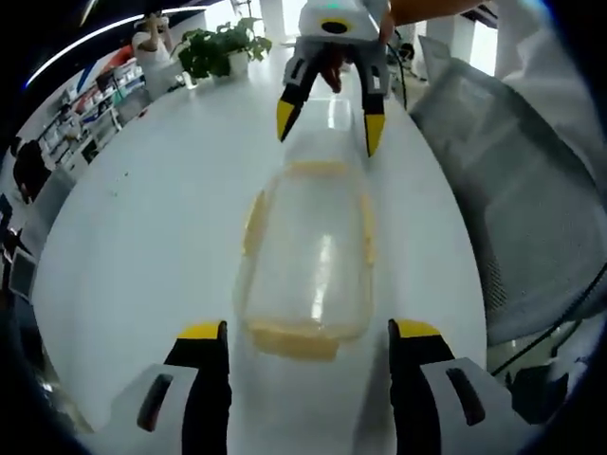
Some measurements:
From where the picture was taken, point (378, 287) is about 15.8 centimeters away.
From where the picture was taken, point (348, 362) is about 12.6 centimeters away.
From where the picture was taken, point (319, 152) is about 26.0 centimeters away.
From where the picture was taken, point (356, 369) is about 12.2 centimeters away.
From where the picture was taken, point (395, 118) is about 32.0 centimeters away.
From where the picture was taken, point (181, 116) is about 42.5 centimeters away.
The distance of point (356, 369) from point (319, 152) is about 25.2 centimeters.
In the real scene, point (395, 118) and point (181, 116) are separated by 55.0 centimeters, point to point.
